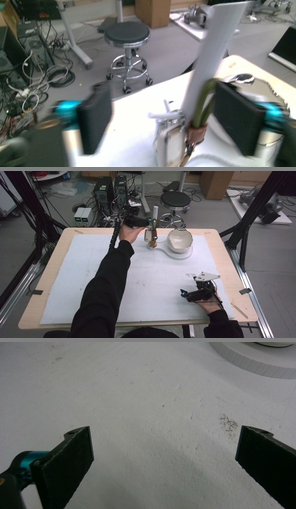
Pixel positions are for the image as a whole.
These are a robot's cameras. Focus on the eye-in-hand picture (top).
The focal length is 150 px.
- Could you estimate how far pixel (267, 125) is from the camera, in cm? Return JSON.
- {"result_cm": 6.4}
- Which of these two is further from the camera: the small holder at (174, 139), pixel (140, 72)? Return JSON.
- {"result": "pixel (140, 72)"}
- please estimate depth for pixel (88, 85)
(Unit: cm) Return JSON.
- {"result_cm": 124.8}
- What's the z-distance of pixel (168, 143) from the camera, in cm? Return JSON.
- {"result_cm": 17.2}
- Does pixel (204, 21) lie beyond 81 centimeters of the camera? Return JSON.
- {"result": true}
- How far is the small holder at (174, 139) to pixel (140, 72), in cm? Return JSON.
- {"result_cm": 106.4}
